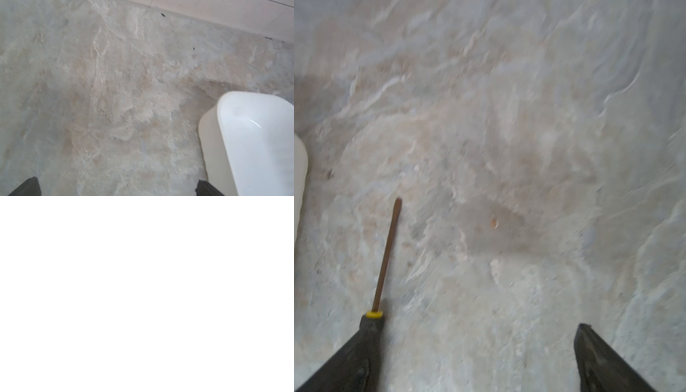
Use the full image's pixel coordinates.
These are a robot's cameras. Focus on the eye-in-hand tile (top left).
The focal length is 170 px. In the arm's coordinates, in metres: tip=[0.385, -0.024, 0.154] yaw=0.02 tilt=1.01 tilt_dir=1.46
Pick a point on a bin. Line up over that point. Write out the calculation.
Bin: pixel (210, 151)
Going straight down, the gripper lands at: (99, 183)
Gap right in the image: about 0.162 m
Gap up in the image: about 0.039 m
Image right, in the arm's axes = (cos(yaw), sin(yaw)) = (cos(0.02), sin(0.02)) = (1.000, 0.020)
Image up, in the arm's axes = (-sin(yaw), cos(yaw)) = (-0.020, 1.000)
Move = gap right * image right + gap up * image up = 0.162 * (1.000, 0.020) + 0.039 * (-0.020, 1.000) = (0.161, 0.042) m
Target = tip + move = (0.385, -0.024) + (0.161, 0.042) = (0.546, 0.018) m
Distance to move = sqrt(0.161^2 + 0.042^2) = 0.166 m
Already lined up (within 0.02 m)? 0.166 >= 0.02, so no
